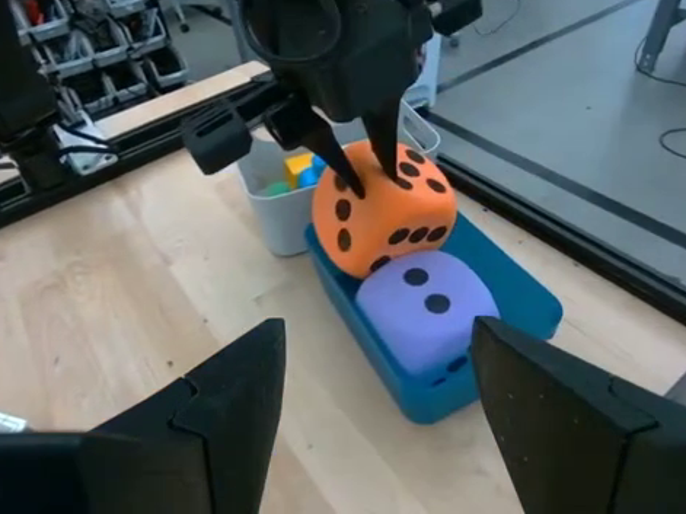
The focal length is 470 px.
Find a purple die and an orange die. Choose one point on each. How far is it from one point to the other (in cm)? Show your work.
Purple die: at (424, 305), depth ≈ 30.8 cm
Orange die: at (383, 208), depth ≈ 30.7 cm
Offset in the image plane ≈ 6.9 cm
Depth offset = 30.8 − 30.7 = 0.1 cm
Straight-line distance = √(offset in the image plane² + depth offset²) = √(6.9² + 0.1²) = 6.9 cm
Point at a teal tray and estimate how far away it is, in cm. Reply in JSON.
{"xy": [513, 287], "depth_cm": 33.5}
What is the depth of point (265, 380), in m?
0.084
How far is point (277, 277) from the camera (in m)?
0.457
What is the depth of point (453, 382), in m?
0.297
